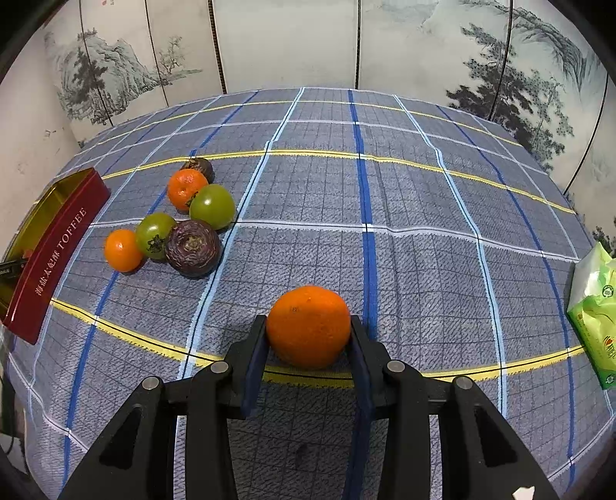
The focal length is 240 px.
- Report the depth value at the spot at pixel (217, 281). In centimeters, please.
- 15.2 centimeters.
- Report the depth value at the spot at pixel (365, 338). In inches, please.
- 3.7 inches.
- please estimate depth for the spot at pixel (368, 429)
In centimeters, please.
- 9.7 centimeters.
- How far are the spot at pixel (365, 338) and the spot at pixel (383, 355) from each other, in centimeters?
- 1.2 centimeters.
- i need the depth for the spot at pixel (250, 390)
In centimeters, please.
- 7.1 centimeters.
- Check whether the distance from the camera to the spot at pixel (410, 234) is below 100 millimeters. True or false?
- False.
